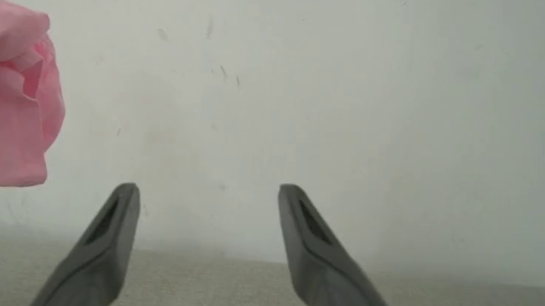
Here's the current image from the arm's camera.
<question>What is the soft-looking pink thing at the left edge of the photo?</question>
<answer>It looks like a piece of crumpled pink fabric or similar thin material, but only part of it is in view.</answer>
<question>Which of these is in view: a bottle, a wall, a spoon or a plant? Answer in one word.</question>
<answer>Wall</answer>
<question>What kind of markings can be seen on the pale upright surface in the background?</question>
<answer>It has a few small dark scuffs and faint smudges scattered across it.</answer>
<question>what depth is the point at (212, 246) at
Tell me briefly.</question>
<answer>It's roughly 55.4 centimeters from the lens.</answer>
